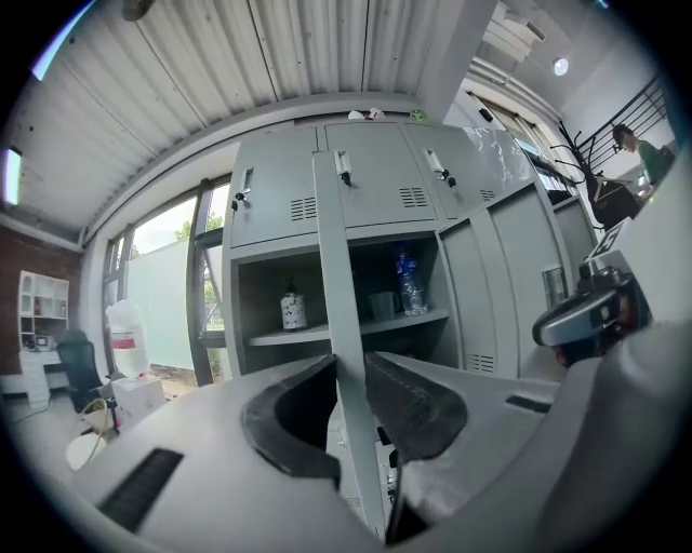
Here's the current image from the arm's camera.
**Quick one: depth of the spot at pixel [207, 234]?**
1.13 meters

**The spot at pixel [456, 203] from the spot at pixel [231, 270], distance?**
0.64 meters

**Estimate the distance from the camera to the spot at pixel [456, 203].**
0.40 meters

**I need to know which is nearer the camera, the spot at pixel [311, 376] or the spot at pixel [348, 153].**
the spot at pixel [311, 376]

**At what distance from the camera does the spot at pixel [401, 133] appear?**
0.45 meters

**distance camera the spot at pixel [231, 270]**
0.37 meters

